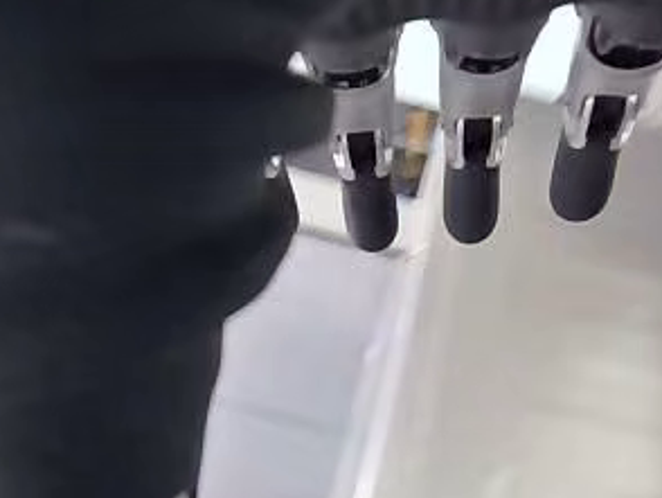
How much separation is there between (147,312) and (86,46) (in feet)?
0.075

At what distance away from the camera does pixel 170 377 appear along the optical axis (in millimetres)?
71

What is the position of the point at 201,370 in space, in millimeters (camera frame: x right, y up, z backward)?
(-14, -13, -75)

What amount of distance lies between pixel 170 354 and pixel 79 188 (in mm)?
19

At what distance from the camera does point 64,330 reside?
62 mm

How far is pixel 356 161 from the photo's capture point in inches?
7.00

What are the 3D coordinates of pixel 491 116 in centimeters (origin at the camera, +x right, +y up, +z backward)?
(3.6, 3.0, -16.4)

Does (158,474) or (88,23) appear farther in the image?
(158,474)

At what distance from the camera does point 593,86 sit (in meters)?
0.148

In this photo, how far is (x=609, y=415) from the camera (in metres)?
0.436

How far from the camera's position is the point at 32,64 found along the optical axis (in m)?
0.052

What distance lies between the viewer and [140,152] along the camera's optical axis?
0.187 feet

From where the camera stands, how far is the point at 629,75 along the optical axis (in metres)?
0.140

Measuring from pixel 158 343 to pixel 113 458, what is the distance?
0.053 feet

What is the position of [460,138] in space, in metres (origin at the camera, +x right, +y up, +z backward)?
(0.031, 0.026, -0.171)

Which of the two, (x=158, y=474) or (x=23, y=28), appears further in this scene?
(x=158, y=474)

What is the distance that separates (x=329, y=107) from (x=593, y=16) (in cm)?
7.3

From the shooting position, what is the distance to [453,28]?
0.420 feet

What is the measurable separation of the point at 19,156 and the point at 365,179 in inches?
5.22

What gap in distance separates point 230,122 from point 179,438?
3.7cm
